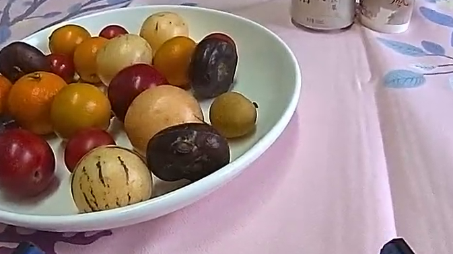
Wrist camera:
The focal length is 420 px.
> If the camera had to face the striped yellow melon squarely, which way would it rotate, right or left?
left
> The striped yellow melon would vanish from the frame earliest under a pan in which direction, right or left?
right
